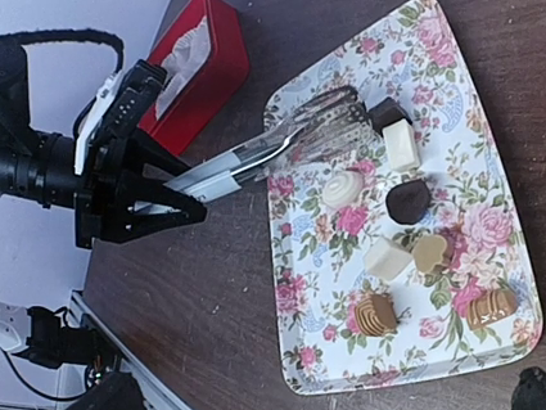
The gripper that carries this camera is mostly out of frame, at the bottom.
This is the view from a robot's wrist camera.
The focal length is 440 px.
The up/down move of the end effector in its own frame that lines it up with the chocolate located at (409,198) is 2.0 inches down.
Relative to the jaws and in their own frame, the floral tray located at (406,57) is 2.8 inches right, 1.2 inches up and 12.0 inches forward.
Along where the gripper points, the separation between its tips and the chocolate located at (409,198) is 8.0 inches.
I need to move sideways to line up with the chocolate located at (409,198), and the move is 2.3 inches right.
